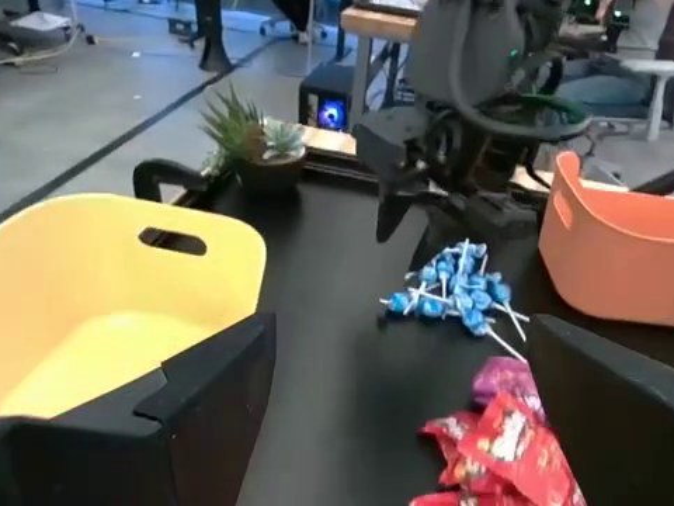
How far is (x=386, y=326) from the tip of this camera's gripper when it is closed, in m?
0.34

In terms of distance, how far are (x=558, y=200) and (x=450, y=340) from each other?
0.703 feet

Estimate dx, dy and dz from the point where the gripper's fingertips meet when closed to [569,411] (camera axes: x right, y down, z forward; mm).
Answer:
(29, 11, -23)

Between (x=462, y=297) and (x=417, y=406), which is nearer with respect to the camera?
(x=417, y=406)

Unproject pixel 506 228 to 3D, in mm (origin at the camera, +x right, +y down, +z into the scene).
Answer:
(120, -17, 316)

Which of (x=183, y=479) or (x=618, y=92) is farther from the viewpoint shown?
(x=618, y=92)

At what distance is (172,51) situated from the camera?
3.72m

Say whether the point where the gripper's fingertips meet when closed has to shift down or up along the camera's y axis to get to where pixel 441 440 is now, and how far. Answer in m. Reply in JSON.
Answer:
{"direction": "down", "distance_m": 0.123}

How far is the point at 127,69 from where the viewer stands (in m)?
3.31

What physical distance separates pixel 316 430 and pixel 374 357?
0.09 meters

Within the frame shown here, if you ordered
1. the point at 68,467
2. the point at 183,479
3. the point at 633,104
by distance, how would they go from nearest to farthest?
1. the point at 68,467
2. the point at 183,479
3. the point at 633,104

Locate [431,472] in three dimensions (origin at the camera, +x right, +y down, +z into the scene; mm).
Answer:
(71, 164, 333)

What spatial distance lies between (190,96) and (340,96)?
4.605 ft

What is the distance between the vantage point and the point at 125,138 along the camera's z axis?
2.49 meters

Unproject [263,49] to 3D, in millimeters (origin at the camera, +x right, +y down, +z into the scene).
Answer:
(-608, -1690, 3837)

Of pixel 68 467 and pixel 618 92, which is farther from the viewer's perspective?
pixel 618 92

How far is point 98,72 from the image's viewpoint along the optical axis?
10.542 feet

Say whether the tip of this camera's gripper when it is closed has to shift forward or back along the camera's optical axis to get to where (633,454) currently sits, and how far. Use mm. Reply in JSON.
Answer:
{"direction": "back", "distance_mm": 41}

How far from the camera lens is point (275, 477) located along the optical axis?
326 millimetres

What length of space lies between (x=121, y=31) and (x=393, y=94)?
2.74m

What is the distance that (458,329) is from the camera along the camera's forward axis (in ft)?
1.48

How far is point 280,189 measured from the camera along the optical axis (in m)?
0.60

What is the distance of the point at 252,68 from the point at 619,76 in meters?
2.51

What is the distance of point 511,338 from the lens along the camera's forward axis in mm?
446

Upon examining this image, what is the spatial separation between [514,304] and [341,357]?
208mm

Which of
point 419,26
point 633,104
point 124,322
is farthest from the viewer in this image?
point 633,104

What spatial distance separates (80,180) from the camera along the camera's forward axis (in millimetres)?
2146
